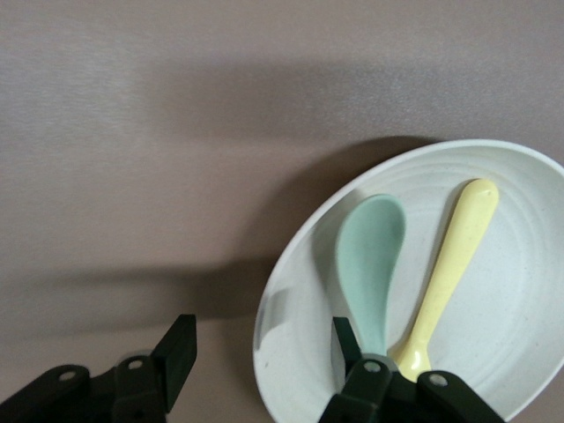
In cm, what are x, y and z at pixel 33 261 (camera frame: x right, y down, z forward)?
(-11.6, 2.1, 15.6)

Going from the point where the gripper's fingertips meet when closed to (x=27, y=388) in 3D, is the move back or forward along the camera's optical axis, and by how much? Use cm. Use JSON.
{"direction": "back", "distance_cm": 6.5}

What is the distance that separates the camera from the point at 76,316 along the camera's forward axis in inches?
6.61

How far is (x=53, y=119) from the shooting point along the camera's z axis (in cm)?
14.0

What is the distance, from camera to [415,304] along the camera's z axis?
20.7 cm

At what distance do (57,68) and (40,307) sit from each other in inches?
4.34

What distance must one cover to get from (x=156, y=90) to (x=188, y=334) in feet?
0.34

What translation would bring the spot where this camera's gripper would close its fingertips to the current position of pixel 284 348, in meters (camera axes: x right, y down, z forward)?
(0.010, 0.011, 0.024)

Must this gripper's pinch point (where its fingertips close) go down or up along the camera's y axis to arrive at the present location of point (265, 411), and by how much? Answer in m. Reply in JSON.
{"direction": "down", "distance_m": 0.060}

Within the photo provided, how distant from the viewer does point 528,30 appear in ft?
0.55

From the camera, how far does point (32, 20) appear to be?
5.07 inches

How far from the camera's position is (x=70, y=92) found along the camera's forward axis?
138 mm

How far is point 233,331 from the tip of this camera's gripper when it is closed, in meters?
0.03

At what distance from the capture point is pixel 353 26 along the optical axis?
0.15 metres

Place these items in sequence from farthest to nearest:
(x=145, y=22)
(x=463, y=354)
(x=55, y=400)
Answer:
(x=463, y=354) > (x=145, y=22) > (x=55, y=400)

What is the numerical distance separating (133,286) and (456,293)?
0.18 metres

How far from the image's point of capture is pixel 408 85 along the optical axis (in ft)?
0.54

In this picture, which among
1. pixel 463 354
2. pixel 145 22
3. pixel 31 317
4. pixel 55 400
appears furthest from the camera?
pixel 463 354

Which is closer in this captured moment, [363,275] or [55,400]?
[55,400]

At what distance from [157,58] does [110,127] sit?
35mm

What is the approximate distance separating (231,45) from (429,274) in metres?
0.16

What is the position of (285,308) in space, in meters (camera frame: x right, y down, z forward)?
(0.001, 0.050, 0.183)

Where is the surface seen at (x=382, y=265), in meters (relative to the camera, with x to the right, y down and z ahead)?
(0.050, 0.026, 0.175)

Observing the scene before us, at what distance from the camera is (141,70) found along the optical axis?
141 millimetres

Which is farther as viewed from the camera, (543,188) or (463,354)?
(463,354)
